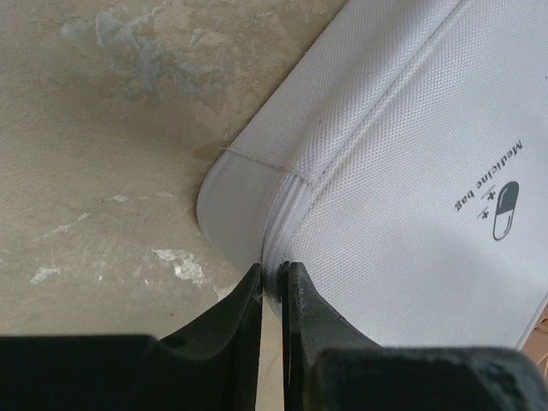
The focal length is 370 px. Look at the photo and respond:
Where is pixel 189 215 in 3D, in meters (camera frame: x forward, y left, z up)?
(0.218, 0.049, -0.006)

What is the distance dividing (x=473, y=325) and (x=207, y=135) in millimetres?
210

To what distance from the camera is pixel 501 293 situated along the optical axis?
0.794 ft

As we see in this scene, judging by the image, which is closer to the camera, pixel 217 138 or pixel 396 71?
pixel 396 71

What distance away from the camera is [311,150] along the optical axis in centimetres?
14.6

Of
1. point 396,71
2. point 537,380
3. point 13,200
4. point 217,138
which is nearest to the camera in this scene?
point 537,380

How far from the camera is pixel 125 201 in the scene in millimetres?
198

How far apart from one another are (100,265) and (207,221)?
0.061 m

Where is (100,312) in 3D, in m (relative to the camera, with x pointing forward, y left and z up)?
(0.209, 0.096, -0.059)

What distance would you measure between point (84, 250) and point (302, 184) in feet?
0.408

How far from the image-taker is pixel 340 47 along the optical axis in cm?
18.8

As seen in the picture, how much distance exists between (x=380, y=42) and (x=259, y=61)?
75 mm

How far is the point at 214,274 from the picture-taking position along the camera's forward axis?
0.782ft

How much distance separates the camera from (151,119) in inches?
7.55

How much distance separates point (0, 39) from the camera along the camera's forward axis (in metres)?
0.155

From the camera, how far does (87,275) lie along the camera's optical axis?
0.655ft

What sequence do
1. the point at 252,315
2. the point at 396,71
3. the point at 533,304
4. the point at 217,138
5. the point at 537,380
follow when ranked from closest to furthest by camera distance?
the point at 537,380 → the point at 252,315 → the point at 396,71 → the point at 217,138 → the point at 533,304

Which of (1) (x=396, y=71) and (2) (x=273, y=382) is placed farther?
(2) (x=273, y=382)

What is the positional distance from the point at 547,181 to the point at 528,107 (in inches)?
2.54

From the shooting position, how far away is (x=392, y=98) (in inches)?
5.95

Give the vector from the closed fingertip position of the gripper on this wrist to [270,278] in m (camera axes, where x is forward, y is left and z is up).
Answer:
(0.000, 0.004, -0.003)

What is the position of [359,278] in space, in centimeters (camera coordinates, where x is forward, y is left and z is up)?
(17.1, -4.0, -3.5)

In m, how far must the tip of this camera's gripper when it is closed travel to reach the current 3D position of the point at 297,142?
0.053

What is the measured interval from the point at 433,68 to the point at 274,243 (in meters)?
0.103

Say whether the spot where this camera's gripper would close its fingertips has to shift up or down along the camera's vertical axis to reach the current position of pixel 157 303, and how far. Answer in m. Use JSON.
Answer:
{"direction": "down", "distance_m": 0.032}

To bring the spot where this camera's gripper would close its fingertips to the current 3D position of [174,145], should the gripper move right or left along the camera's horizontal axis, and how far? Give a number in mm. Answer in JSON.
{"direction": "left", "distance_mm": 56}

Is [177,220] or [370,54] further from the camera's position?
[177,220]
